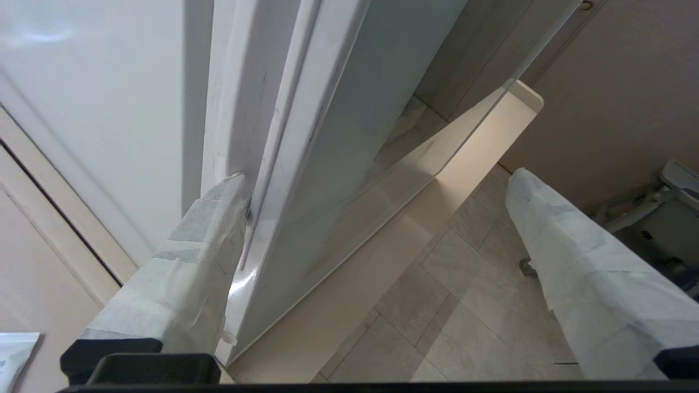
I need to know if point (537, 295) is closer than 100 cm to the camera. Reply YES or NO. NO
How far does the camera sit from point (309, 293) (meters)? ~0.345 m
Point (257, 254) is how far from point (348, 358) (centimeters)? ~117.7 cm
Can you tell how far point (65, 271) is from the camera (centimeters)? ~28.6 cm
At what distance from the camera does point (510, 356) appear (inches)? ~58.0 in
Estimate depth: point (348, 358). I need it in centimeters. ~121.1 cm
